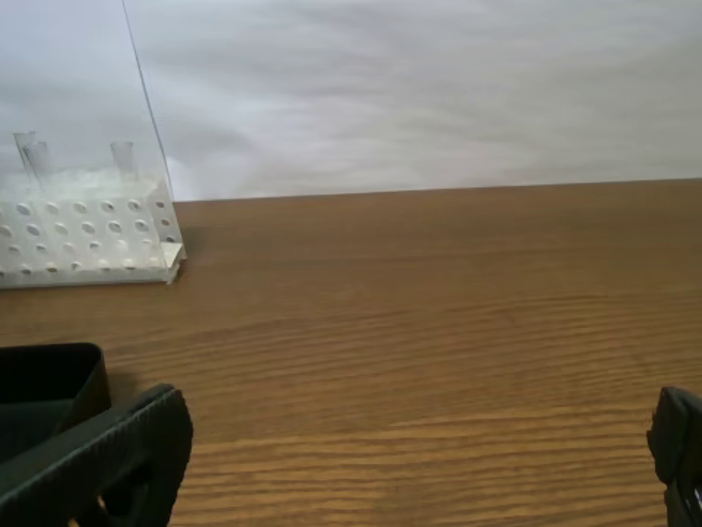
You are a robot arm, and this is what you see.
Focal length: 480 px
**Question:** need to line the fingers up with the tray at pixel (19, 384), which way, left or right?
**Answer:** left

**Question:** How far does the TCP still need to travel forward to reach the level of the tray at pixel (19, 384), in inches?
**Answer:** 6.4

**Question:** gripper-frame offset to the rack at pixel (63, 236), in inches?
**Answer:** 12.2 left, 3.7 down, 11.5 forward

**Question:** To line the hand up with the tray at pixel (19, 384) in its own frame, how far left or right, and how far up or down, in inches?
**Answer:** 10.5 left, 5.6 down

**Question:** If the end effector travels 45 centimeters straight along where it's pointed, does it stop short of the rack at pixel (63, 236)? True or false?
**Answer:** false

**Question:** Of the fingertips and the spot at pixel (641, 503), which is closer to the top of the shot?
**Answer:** the fingertips

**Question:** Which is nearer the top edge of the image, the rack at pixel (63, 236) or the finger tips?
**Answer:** the rack at pixel (63, 236)

